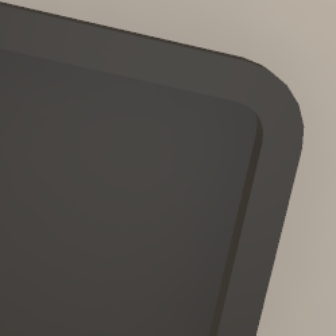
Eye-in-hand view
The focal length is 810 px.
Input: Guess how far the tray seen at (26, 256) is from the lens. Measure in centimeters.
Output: 12.8 cm
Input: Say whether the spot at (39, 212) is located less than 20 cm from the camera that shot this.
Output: yes
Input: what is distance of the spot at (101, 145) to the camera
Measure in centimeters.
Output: 12.5 cm
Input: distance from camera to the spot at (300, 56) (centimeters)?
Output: 12.4 cm
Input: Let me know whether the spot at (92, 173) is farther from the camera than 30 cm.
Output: no
